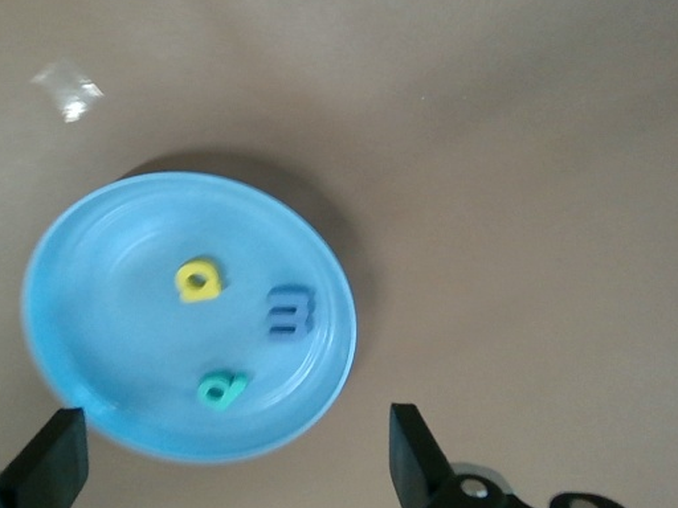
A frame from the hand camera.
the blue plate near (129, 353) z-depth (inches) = 13.2
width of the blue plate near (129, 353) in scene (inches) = 7.7
